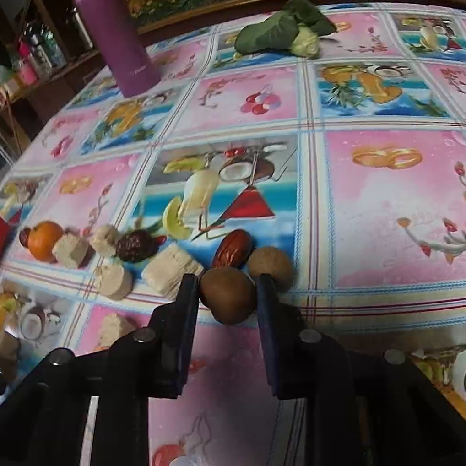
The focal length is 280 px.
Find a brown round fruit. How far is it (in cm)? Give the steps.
Position in the image: (267, 261)
Endpoints: (250, 256), (293, 277)
Span in the image = √((293 - 250)² + (277 - 256)²) = 48 px
Real span ≈ 2.4 cm
Distance from the camera = focal length · real span / span in the image = 280 · 2.4 / 48 = 14.0 cm
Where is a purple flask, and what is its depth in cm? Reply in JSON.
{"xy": [102, 6], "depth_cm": 27.7}
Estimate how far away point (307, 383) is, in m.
0.062
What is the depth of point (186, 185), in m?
0.215
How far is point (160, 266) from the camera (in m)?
0.144
